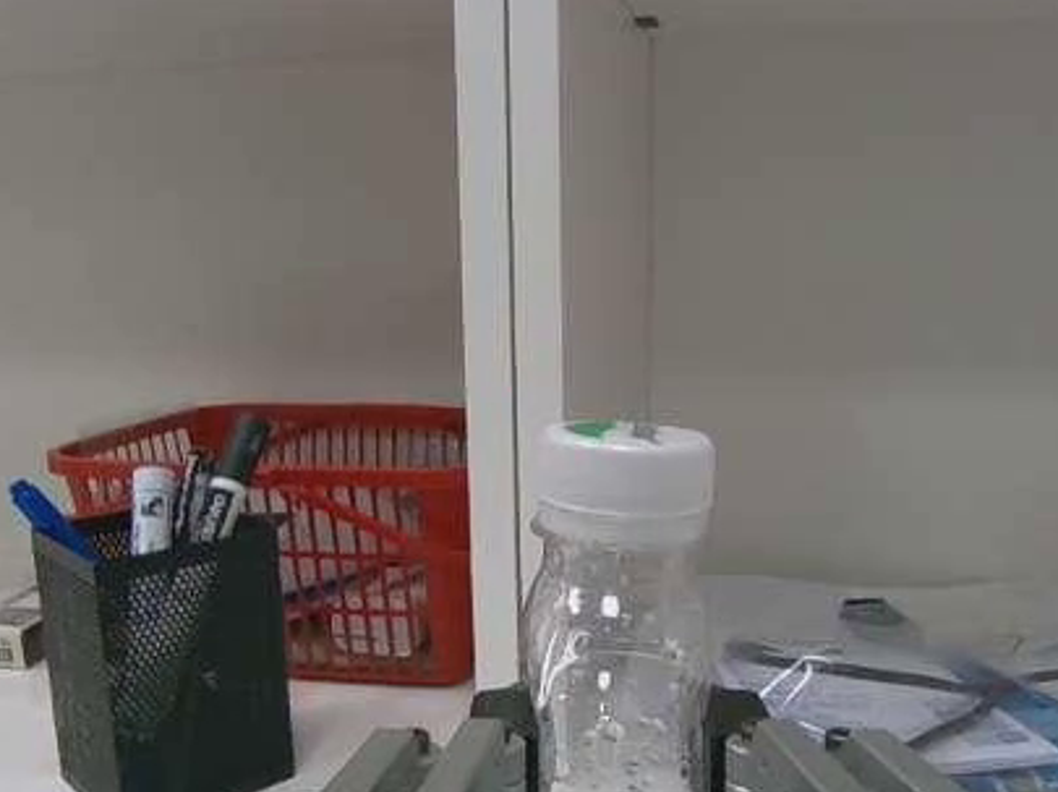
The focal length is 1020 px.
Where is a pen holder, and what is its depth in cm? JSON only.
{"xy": [165, 641], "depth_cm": 37.3}
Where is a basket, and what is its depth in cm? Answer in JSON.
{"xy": [356, 484], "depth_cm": 46.1}
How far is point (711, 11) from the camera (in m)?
0.499
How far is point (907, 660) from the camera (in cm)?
44.3
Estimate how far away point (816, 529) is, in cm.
60.2
